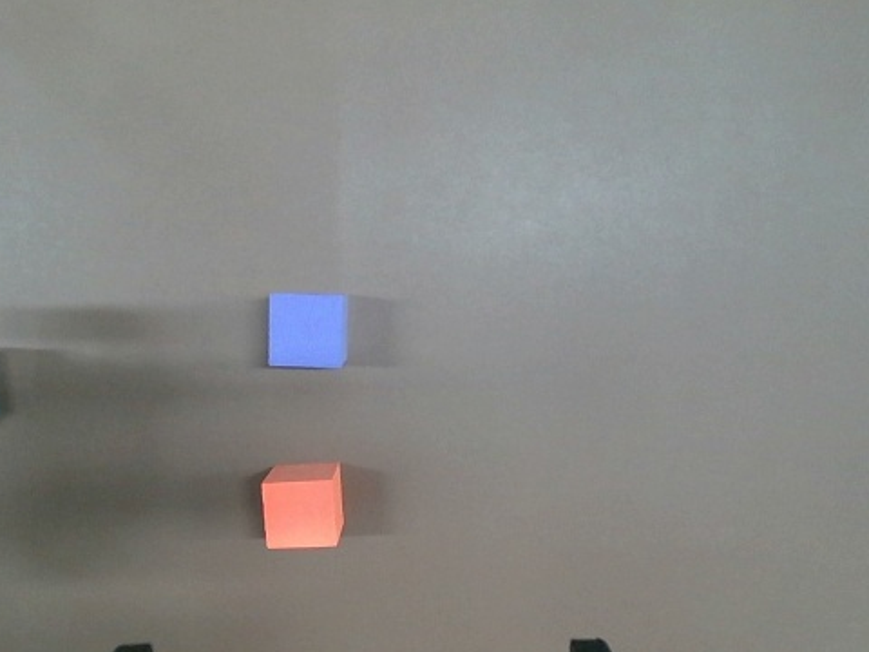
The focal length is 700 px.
**Question:** Edge to edge, how wide is the orange block near <299, 493>, in centimeters?
**Answer:** Approximately 6.8cm.

**Question:** Edge to edge, how wide is the blue block near <306, 323>, in centimeters?
**Answer:** Approximately 6.3cm.

**Question:** Estimate the distance from the camera to the orange block near <299, 493>. Report lengths in centimeters.
**Answer:** Approximately 60.9cm.

